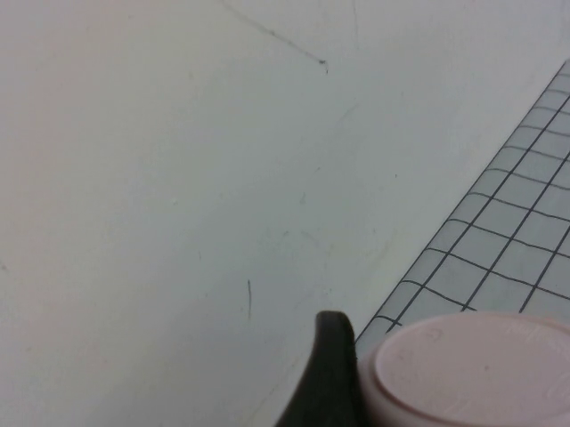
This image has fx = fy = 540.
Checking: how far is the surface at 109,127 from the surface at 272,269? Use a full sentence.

Measured point to point, the surface at 109,127 and the surface at 272,269 are 6.1 in apart.

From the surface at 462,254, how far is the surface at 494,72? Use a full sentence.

The direct distance between the surface at 462,254 and the surface at 494,72 works out to 7.3 in.

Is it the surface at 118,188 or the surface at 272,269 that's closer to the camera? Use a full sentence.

Of the surface at 272,269 and the surface at 118,188, the one nearer the lens is the surface at 118,188.

